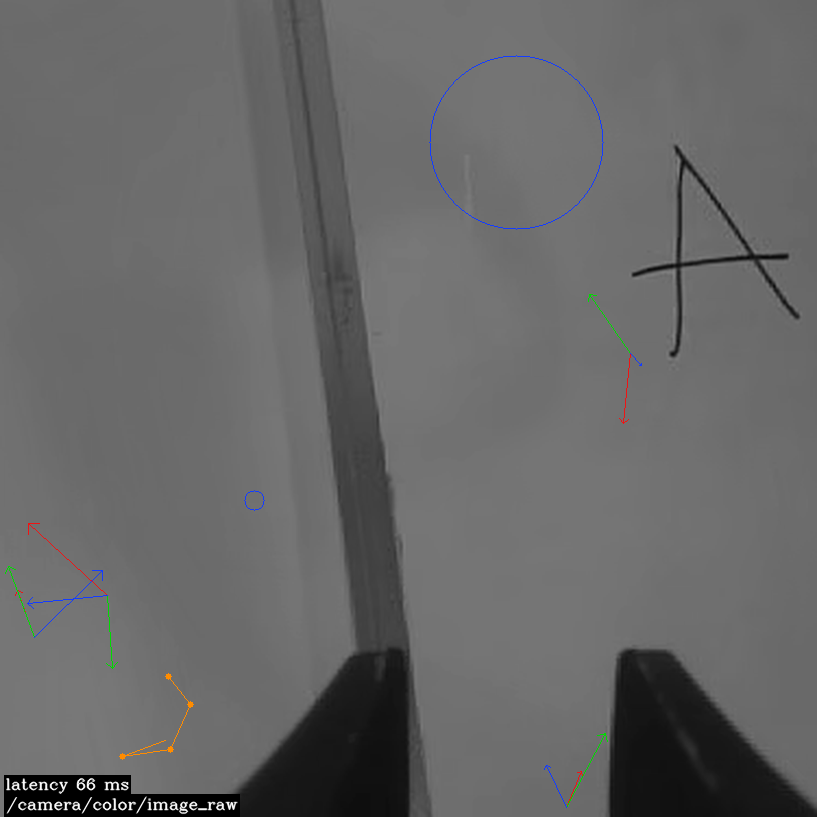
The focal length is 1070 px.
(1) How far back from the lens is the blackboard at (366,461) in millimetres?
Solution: 374
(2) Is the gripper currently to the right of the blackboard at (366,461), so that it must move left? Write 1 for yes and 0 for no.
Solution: 1
